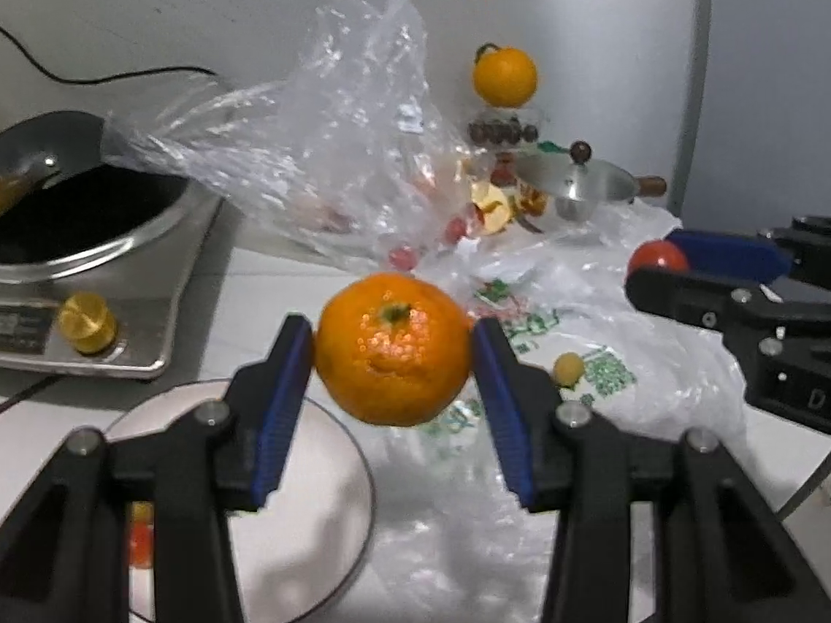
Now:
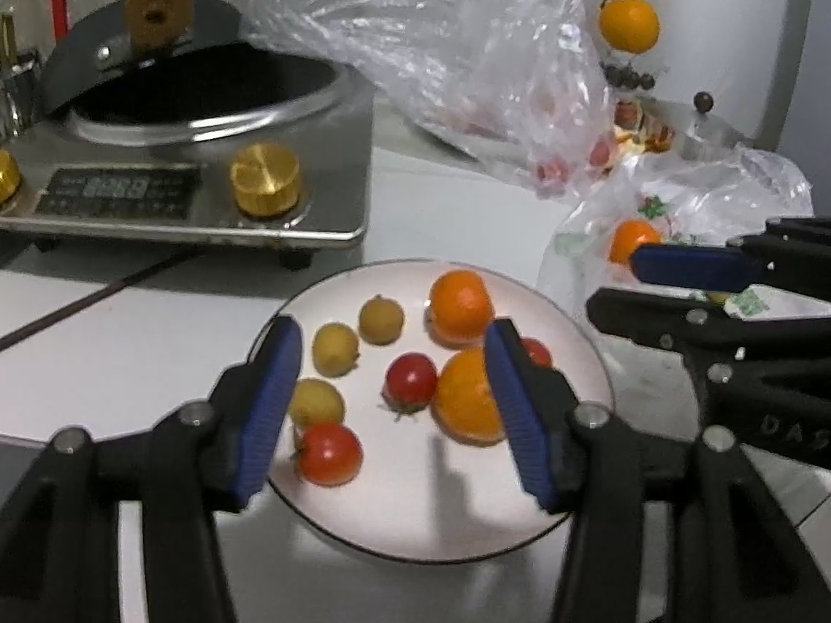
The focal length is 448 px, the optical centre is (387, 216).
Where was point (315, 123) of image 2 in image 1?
[147, 253]
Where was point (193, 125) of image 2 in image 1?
[56, 262]
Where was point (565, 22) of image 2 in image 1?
[404, 102]
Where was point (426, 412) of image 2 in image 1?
hidden
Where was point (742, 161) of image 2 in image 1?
[608, 223]
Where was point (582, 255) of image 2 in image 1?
hidden
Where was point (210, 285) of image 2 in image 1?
[80, 399]
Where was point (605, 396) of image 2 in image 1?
[369, 510]
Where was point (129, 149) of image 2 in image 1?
[7, 286]
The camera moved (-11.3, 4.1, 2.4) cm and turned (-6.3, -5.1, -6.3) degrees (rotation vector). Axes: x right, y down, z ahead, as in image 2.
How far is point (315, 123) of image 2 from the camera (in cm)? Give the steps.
Same point in image 1: (147, 253)
Lens distortion: too large to triangulate
Depth by eye ≈ 32.0 cm
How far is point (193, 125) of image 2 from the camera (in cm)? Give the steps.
Same point in image 1: (56, 262)
Lens distortion: too large to triangulate
Depth by eye ≈ 29.0 cm
